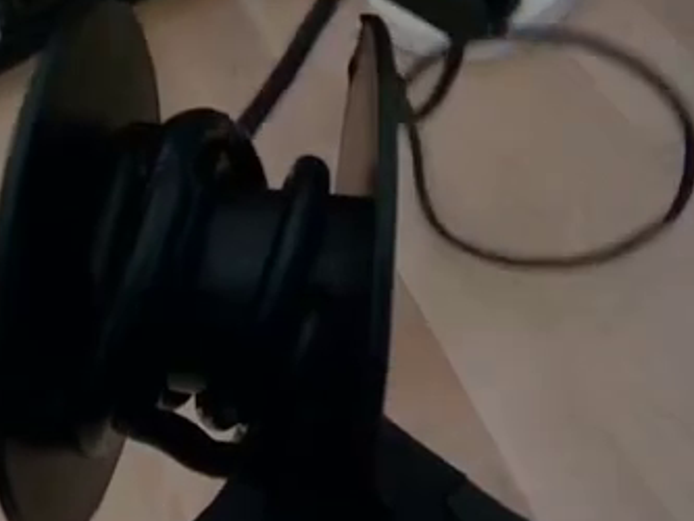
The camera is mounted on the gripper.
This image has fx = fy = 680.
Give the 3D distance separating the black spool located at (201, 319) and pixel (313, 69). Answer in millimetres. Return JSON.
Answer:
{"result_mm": 305}
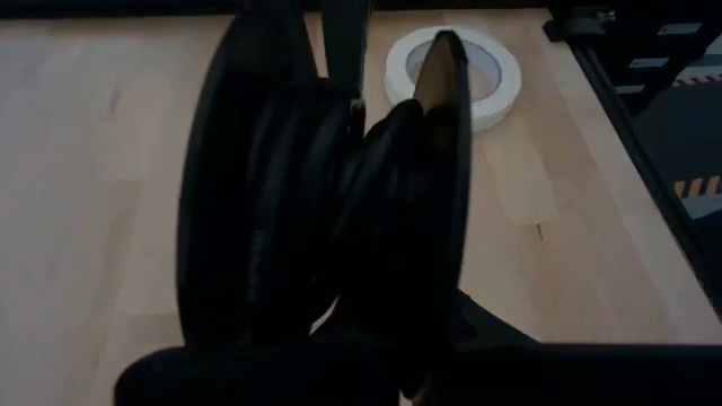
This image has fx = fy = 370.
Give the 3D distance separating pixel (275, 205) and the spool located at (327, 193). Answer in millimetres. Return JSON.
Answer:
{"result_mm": 12}
